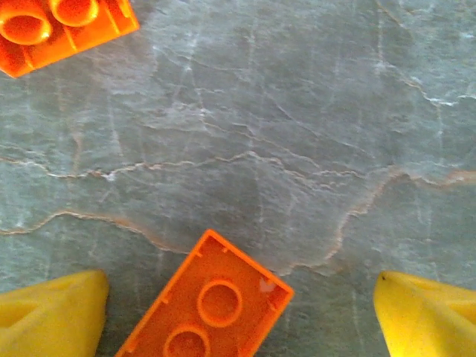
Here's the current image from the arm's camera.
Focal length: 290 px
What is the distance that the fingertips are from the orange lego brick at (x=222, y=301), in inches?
About 0.4 inches

